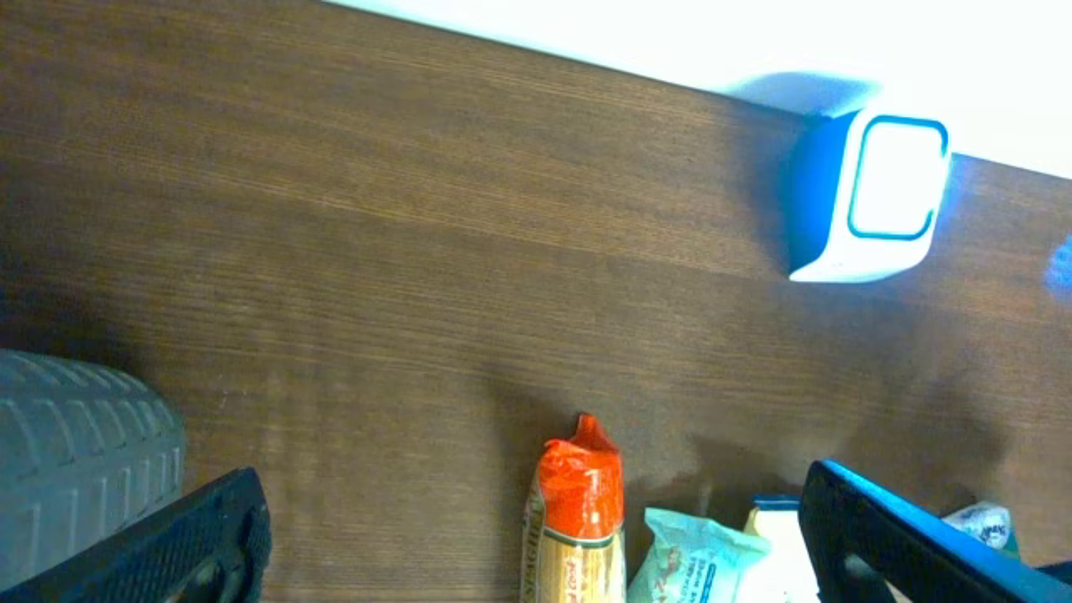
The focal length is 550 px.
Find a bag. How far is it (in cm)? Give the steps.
Position in the image: (575, 510)
Opposite edges: (526, 508), (623, 508)
Size in the image = 623 - 526 = 97 px
Actual size: about 6.2 cm
Distance = focal length * actual size / size in the image = 550 * 6.2 / 97 = 35.2 cm
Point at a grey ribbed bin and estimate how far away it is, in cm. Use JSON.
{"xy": [91, 429], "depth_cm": 23.2}
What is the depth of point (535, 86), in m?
0.422
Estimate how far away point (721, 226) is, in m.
0.443
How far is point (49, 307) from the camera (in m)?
0.334
